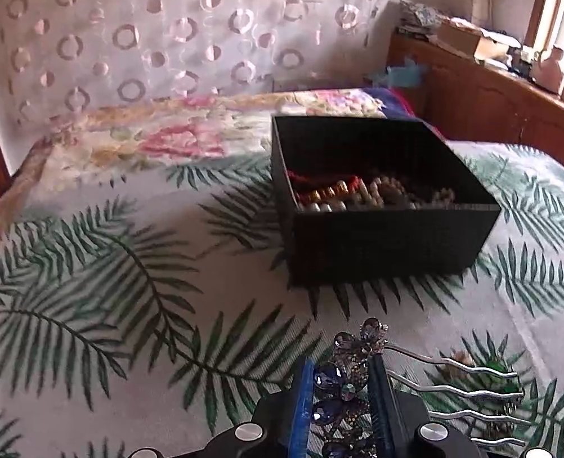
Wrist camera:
From the camera, how far is the spot at pixel (491, 65), in m? Roughly is fine. Tell me briefly.
1.36 m, roughly.
i need the depth for the spot at pixel (106, 219)
Answer in m. Roughly is fine. Tell me briefly.
Approximately 0.26 m.
How far does the spot at pixel (518, 46) lie from the point of view of this shot, in m? Roughly is fine. Tell me briefly.
Approximately 1.37 m.
The spot at pixel (438, 163) closer than 0.49 m to the lens? Yes or no?
yes
Tell me the distance from the viewpoint to the spot at pixel (340, 119). Answer in m. Roughly is fine. Tell me briefly.
Approximately 0.26 m.
